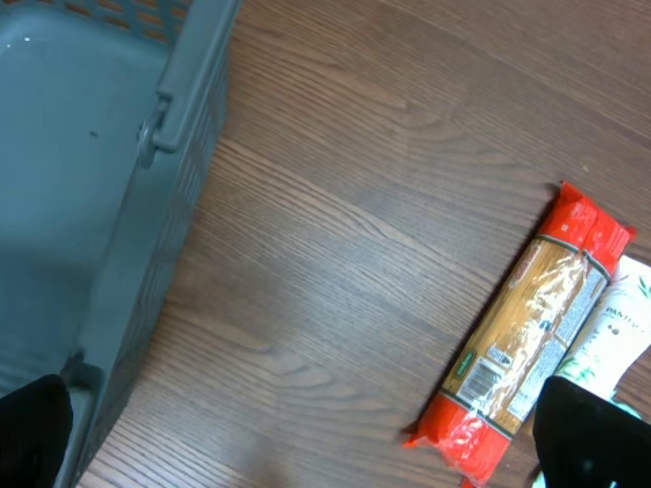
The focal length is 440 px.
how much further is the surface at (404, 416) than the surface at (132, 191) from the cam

11.2 inches

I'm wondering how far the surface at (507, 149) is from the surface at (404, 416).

11.5 inches

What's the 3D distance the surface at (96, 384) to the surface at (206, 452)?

12.0 inches

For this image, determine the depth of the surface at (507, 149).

18.6 inches

